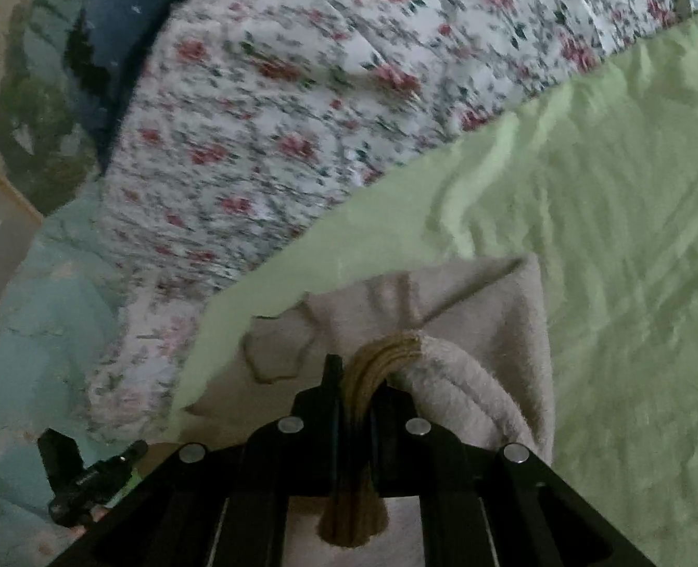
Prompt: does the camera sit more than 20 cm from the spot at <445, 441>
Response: No.

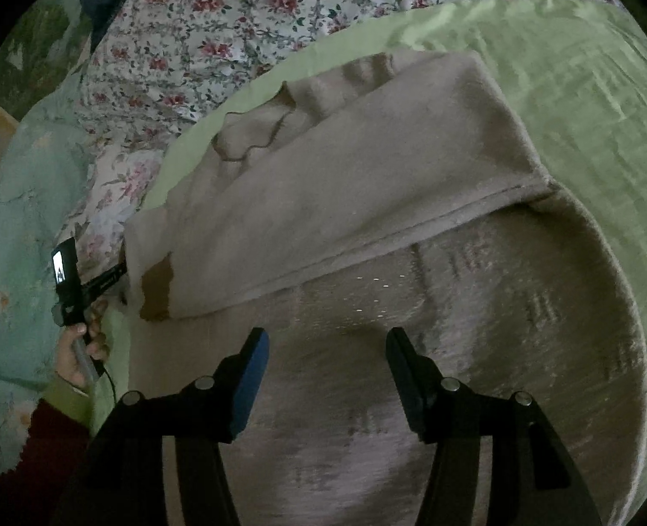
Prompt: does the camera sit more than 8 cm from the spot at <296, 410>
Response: Yes.

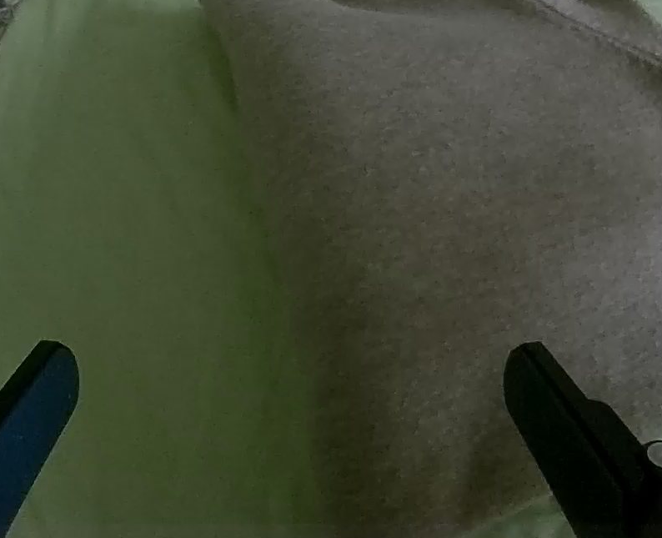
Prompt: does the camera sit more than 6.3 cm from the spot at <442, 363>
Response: Yes.

